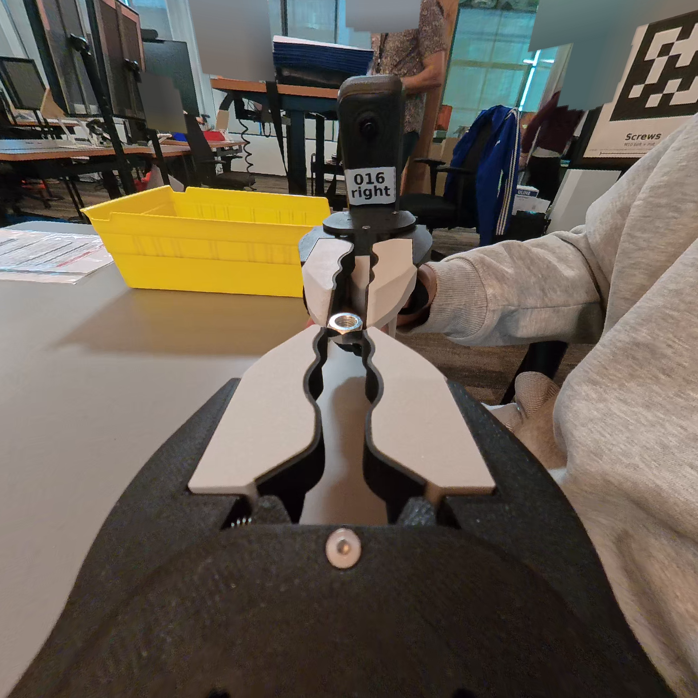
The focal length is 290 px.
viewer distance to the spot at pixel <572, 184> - 2.381 meters
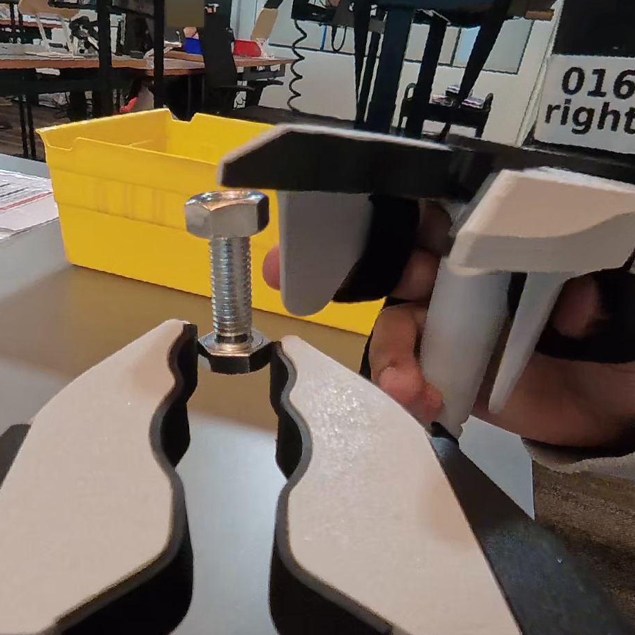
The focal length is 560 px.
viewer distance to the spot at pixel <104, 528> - 0.070 meters
